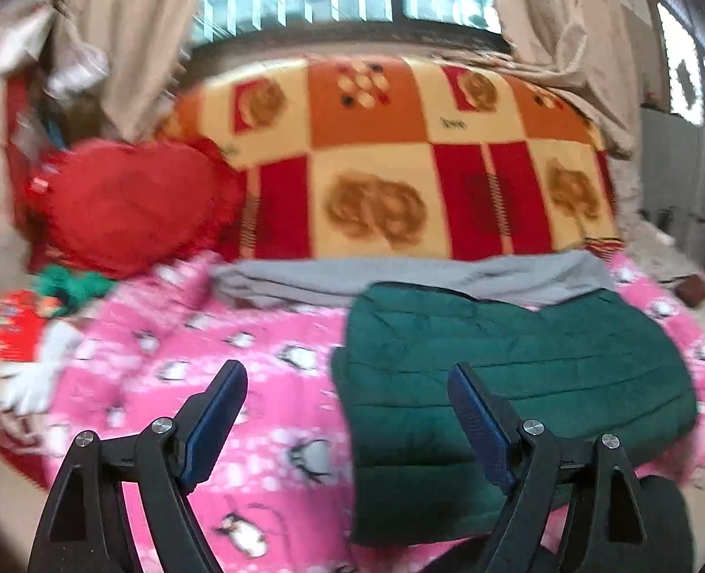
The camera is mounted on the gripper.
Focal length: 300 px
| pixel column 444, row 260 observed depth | 57.5 centimeters. |
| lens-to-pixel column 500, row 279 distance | 52.0 centimeters. |
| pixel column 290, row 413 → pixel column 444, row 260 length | 41.9 centimeters. |
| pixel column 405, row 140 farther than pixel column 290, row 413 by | 28.8 centimeters. |
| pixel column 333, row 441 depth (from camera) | 26.6 centimeters. |
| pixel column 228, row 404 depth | 9.7 centimeters. |
